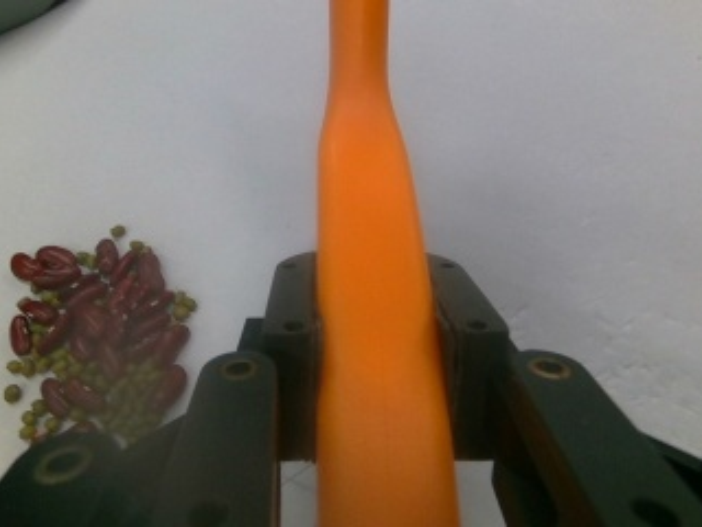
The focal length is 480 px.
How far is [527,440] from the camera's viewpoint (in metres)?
0.06

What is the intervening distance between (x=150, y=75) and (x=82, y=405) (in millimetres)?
160

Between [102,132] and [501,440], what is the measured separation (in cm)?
20.9

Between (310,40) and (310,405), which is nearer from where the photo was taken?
(310,405)

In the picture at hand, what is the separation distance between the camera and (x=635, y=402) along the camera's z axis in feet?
0.49

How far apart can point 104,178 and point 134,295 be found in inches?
2.45

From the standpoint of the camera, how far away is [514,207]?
0.18 meters

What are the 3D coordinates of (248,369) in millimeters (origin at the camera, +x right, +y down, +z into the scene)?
(-15, 16, 71)

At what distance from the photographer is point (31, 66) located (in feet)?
0.77

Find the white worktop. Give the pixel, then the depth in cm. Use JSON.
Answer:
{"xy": [626, 165], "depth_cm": 19.6}

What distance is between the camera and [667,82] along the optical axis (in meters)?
0.22

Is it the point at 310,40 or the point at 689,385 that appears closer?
the point at 689,385

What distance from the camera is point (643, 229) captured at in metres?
0.18

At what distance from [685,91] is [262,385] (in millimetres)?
237

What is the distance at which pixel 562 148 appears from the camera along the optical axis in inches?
7.88

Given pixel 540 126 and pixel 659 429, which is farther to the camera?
pixel 540 126

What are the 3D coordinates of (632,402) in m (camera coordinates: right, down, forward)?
(0.085, 0.042, 0.149)

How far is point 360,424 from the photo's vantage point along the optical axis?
0.07 meters
